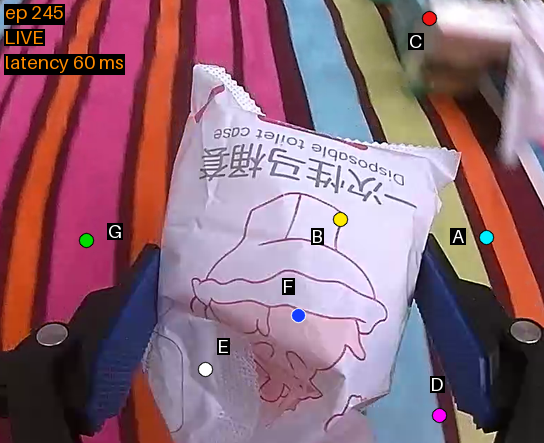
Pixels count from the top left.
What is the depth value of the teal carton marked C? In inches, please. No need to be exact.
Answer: 8 inches
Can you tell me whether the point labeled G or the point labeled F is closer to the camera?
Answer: the point labeled F
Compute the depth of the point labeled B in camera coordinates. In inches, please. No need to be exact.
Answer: 4 inches
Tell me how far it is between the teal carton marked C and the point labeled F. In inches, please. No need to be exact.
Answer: 7 inches
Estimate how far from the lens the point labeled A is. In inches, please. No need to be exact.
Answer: 8 inches
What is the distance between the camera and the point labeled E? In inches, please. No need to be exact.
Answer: 4 inches
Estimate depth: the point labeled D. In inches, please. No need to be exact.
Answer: 6 inches
